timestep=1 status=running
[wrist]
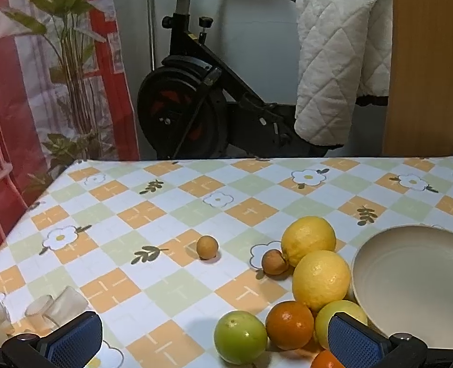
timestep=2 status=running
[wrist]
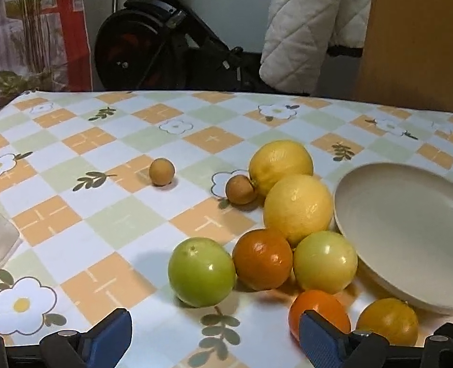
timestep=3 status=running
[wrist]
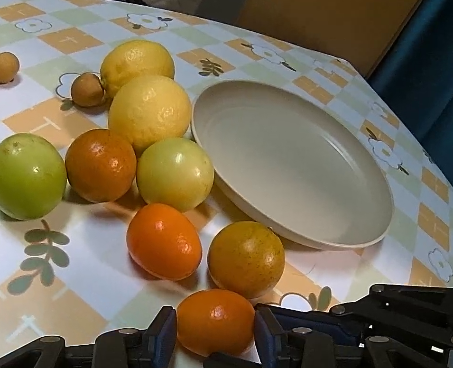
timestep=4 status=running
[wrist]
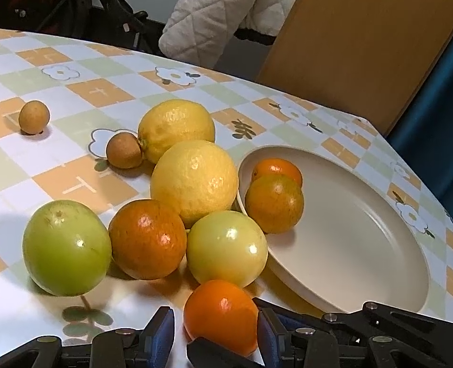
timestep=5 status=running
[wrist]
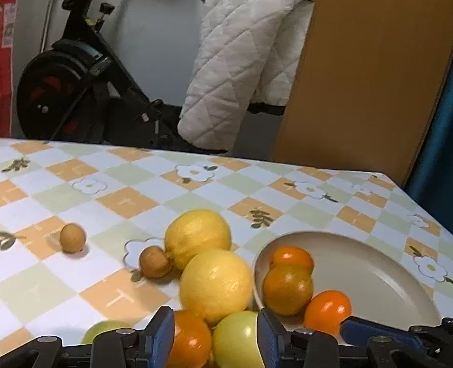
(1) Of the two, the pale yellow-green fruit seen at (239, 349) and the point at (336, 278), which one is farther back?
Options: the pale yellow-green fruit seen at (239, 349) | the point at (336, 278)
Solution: the point at (336, 278)
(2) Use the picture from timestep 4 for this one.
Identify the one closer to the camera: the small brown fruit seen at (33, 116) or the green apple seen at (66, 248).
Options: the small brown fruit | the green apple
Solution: the green apple
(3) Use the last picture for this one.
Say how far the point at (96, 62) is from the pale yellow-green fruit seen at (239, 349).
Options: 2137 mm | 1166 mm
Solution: 1166 mm
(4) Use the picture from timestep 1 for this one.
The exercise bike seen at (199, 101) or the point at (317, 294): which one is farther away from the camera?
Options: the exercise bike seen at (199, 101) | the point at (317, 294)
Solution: the exercise bike seen at (199, 101)
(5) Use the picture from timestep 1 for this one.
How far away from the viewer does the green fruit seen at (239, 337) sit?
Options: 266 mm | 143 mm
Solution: 266 mm
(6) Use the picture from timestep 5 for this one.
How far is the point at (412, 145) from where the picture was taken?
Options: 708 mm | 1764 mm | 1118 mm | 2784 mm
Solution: 708 mm
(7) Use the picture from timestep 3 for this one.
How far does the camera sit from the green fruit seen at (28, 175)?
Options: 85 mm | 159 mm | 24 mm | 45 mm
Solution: 159 mm
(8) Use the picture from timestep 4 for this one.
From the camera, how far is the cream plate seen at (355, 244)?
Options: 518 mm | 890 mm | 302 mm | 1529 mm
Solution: 302 mm
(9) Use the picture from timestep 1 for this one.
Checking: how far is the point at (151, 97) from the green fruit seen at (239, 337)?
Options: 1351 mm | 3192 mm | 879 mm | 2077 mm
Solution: 1351 mm
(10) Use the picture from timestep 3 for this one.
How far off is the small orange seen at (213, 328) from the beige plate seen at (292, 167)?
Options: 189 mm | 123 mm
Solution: 189 mm
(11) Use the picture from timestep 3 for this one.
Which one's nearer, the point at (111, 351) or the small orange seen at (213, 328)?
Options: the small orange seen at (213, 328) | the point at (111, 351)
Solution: the point at (111, 351)
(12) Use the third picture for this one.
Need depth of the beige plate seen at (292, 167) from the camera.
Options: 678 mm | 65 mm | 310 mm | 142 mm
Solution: 310 mm
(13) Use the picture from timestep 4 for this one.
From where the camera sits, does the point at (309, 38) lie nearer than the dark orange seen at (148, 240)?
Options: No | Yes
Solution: No
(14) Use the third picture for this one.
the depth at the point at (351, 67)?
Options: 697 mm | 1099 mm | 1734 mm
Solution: 697 mm
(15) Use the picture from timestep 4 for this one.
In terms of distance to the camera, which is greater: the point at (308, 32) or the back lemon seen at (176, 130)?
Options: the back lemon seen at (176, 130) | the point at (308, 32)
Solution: the point at (308, 32)
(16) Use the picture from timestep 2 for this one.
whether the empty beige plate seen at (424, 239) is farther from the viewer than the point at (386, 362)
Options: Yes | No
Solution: Yes
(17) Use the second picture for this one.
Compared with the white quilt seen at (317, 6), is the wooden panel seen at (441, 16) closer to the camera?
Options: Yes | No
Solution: Yes
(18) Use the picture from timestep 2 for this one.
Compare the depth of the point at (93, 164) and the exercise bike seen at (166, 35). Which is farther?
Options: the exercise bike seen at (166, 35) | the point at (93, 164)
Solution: the exercise bike seen at (166, 35)
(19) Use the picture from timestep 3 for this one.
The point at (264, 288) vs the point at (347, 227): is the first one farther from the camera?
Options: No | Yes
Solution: No
